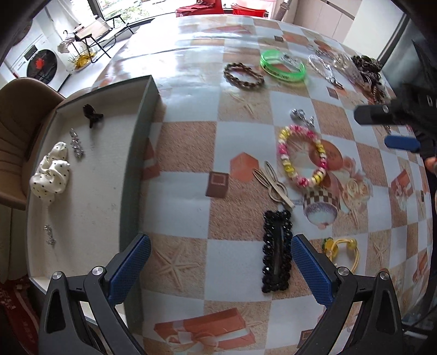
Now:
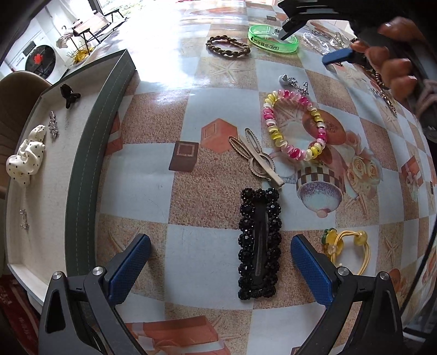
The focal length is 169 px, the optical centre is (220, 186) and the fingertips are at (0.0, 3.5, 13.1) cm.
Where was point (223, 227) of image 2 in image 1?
[250, 239]
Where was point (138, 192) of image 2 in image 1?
[180, 214]
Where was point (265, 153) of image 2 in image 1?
[280, 182]
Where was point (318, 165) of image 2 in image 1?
[320, 189]
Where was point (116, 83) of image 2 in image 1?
[146, 111]
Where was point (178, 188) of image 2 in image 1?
[214, 211]
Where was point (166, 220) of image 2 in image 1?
[206, 236]
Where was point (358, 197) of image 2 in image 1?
[350, 212]
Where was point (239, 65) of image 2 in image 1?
[256, 97]
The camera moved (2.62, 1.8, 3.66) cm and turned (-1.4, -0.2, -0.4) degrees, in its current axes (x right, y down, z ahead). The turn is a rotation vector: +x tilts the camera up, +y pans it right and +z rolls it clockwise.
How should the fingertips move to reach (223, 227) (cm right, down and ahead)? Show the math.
Same point in image 1: (250, 239)
Lens distortion: small
Corrected for the turn = (250, 239) rotated by (1.4, 0.2, 0.4) degrees = (250, 235)
Shift in x = 250 - 223 = 27 px
Pixels from centre = 250 - 220 = 30 px
Depth = (focal length * move right - pixels from centre * move ahead) / shift = (169 * 2.62 - 30 * 3.66) / 27 = (442.78 - 109.8) / 27 = 332.98 / 27 = 12.3 cm
Right of the camera = (x - centre x) * depth / focal length = (223 - 220) * 12.3 / 169 = 0.2 cm
Down from the camera = (y - centre y) * depth / focal length = (227 - 186) * 12.3 / 169 = 3.0 cm
Offset = (right, down, depth) - fingertips = (0.2, 3.0, 12.3) - (0.0, 3.5, 13.1) = (0.2, -0.5, -0.8) cm
Between the fingers? yes
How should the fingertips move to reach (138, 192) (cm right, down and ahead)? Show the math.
Same point in image 1: (180, 214)
Lens distortion: too large to triangulate
Depth: about 12.2 cm
Right of the camera: about -6.4 cm
Down from the camera: about 0.5 cm
Offset = (right, down, depth) - fingertips = (-6.4, 0.5, 12.2) - (0.0, 3.5, 13.1) = (-6.4, -3.0, -0.9) cm
Between the fingers? no
